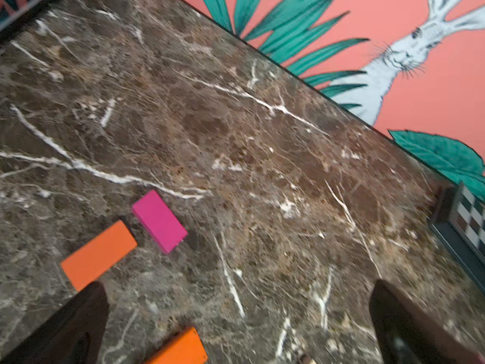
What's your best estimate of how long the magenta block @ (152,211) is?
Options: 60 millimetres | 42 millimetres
60 millimetres
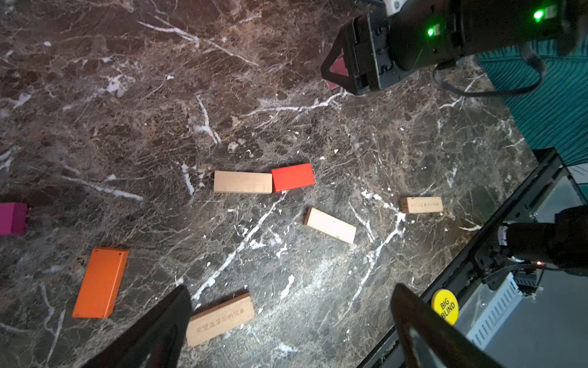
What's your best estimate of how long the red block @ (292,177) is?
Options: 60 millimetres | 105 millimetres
60 millimetres
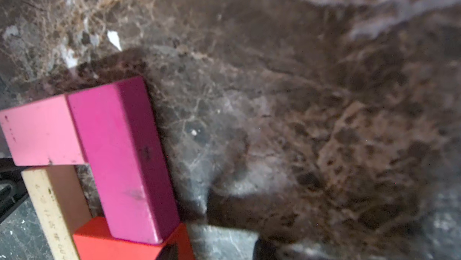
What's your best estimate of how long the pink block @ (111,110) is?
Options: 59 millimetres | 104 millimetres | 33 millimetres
59 millimetres
